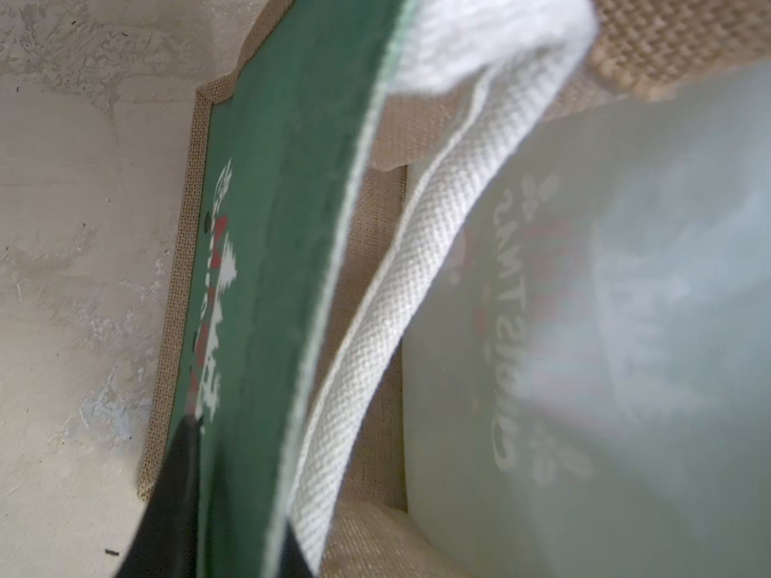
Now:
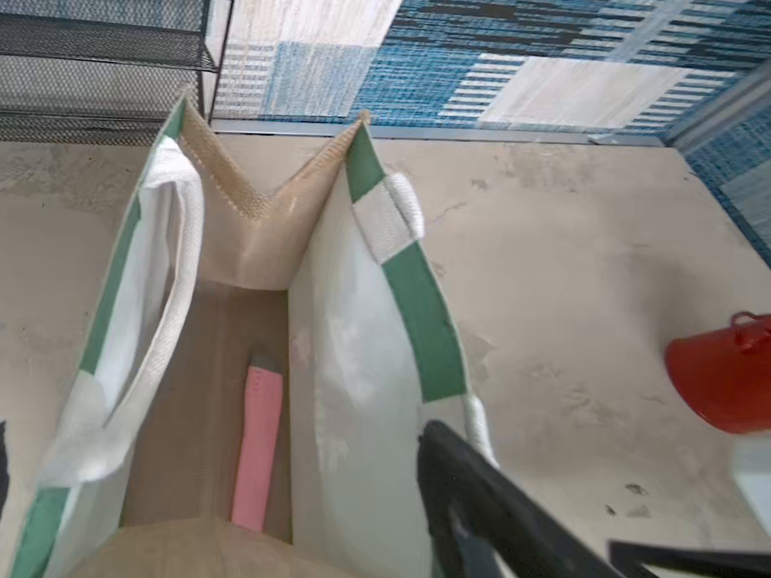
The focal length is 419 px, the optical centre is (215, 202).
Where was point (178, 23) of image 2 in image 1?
out of view
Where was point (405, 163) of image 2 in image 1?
out of view
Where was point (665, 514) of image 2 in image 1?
out of view
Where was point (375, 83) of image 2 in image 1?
out of view
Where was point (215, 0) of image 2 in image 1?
out of view
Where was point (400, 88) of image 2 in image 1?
out of view
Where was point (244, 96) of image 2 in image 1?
out of view
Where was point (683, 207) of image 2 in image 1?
out of view
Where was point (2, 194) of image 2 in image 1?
out of view
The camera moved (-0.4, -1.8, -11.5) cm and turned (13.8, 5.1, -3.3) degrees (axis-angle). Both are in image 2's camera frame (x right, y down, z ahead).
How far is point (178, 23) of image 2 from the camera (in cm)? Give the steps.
Match in image 1: out of view, so can't triangulate
Estimated depth ≈ 48.0 cm
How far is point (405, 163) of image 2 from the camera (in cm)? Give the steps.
Match in image 1: out of view, so can't triangulate
Estimated depth ≈ 55.2 cm
